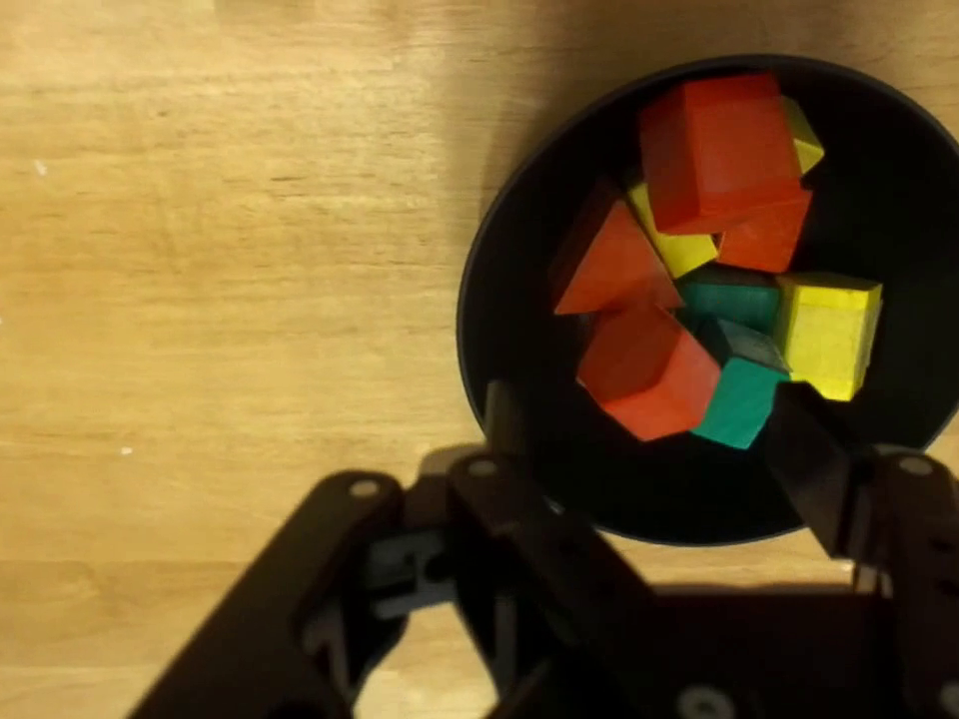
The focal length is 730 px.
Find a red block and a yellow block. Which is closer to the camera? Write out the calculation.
Red block: at (718, 151), depth ≈ 19.7 cm
Yellow block: at (829, 313), depth ≈ 23.2 cm
Comparison: 19.7 < 23.2
Answer: red block
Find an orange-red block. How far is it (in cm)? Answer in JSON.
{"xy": [607, 273], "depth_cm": 23.4}
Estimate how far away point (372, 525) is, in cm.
10.6
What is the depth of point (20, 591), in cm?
37.9
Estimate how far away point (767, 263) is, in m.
0.242
